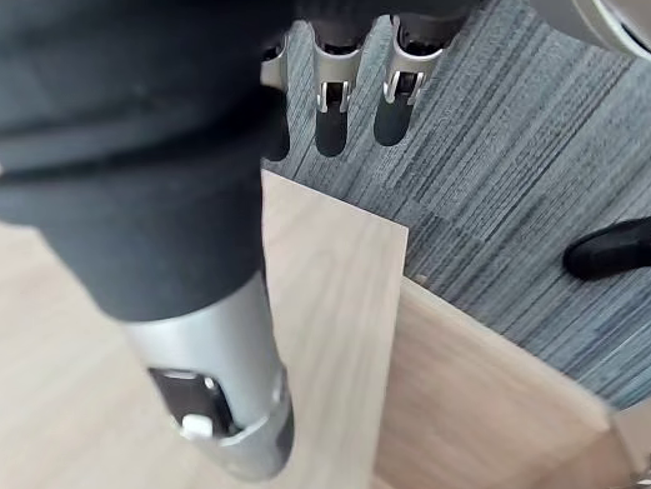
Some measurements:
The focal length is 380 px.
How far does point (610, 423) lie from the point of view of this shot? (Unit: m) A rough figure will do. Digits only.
0.60
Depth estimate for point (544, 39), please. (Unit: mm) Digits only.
501
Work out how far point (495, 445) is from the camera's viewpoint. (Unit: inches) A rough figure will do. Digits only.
26
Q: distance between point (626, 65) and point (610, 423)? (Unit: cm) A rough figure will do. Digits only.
50
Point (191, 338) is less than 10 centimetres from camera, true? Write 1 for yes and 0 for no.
1
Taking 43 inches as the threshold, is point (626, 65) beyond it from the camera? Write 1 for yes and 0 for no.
0
